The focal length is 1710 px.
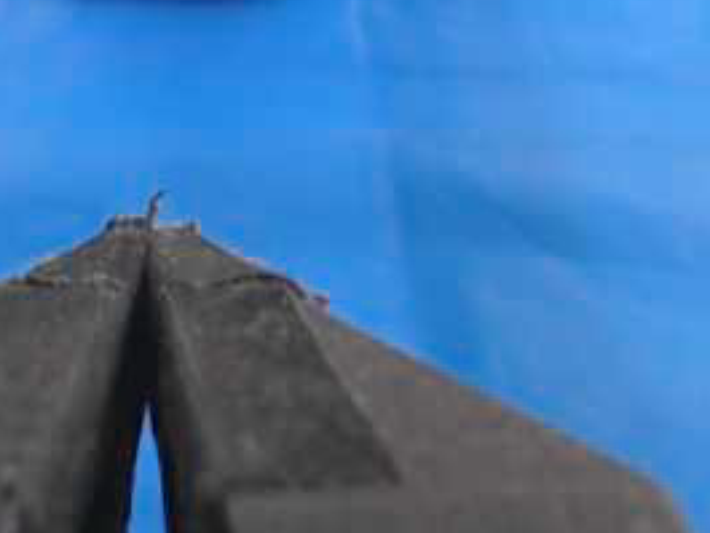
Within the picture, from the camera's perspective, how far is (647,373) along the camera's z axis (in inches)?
4.96

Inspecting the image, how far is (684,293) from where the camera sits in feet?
1.918

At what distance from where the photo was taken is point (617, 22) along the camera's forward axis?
0.743m

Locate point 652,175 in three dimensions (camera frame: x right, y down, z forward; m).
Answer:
(0.109, -0.034, 0.648)

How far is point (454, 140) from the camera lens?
2.157 ft

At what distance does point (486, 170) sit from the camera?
0.643m

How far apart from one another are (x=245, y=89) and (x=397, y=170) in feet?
0.256

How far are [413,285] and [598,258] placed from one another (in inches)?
2.58

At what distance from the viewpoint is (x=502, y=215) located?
61.8cm

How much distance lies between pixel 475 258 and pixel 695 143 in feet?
0.401

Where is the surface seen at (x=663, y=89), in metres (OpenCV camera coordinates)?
(0.122, -0.071, 0.700)

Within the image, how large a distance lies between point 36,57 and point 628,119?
0.236 metres

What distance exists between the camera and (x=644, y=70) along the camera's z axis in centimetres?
71.1

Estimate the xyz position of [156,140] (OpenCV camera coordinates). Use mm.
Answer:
(-74, -48, 641)

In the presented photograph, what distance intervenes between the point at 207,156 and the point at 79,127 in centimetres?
5.2

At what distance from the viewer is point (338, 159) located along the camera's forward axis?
25.22 inches

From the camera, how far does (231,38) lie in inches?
27.88

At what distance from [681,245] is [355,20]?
7.43 inches
